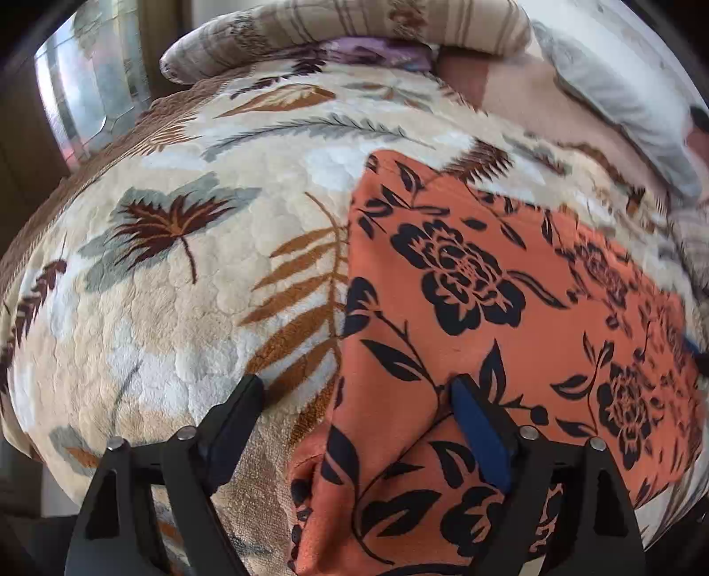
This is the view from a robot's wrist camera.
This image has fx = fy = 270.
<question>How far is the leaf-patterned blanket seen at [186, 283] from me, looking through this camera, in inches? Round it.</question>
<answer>5 inches from the camera.</answer>
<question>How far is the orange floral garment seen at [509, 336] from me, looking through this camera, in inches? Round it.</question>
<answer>5 inches from the camera.</answer>
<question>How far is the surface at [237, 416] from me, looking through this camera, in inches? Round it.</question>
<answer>3 inches from the camera.</answer>
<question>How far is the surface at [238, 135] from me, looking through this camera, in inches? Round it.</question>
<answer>10 inches from the camera.</answer>
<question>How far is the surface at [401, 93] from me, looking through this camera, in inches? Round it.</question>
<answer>14 inches from the camera.</answer>
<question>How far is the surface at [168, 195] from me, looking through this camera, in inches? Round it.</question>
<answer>7 inches from the camera.</answer>
